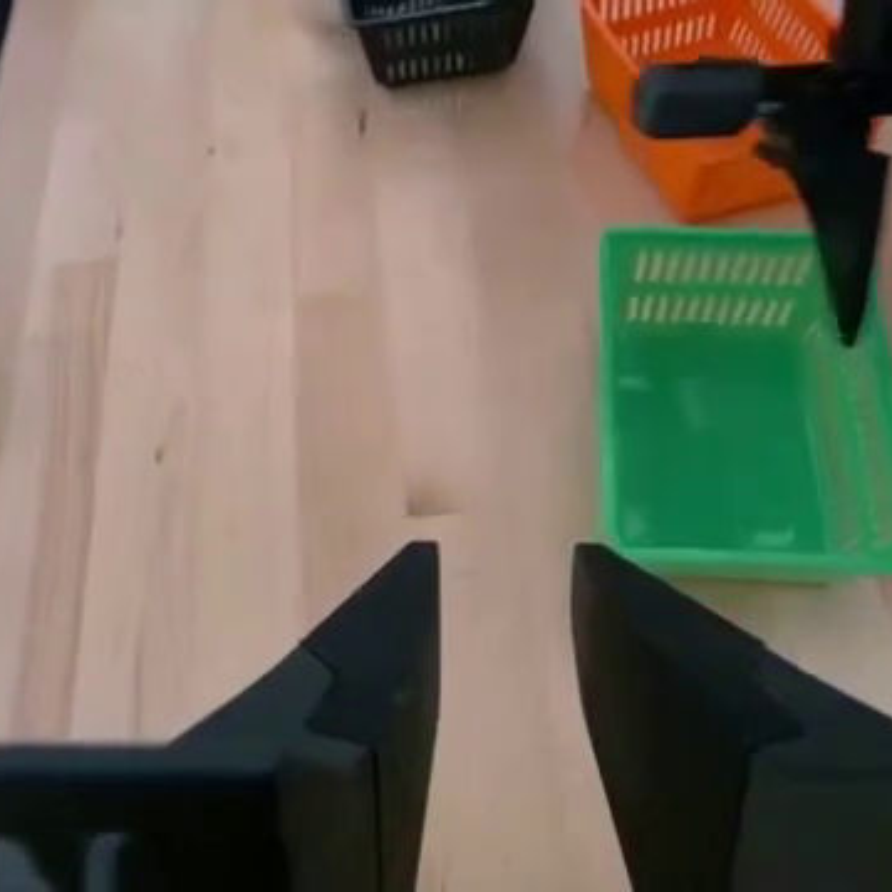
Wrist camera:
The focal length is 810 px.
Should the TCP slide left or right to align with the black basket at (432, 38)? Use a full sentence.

Horizontally, the black basket at (432, 38) is offset from the gripper to the left.

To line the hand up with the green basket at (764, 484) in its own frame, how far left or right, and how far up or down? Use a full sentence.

The in-plane displacement from the gripper axis to the green basket at (764, 484) amounts to 13.1 cm to the right and 8.2 cm down.

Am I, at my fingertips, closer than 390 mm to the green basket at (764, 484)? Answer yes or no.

Yes.

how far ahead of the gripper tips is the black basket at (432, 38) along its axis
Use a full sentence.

Looking down the gripper's axis, the fingertips are behind the black basket at (432, 38) by 42.1 cm.

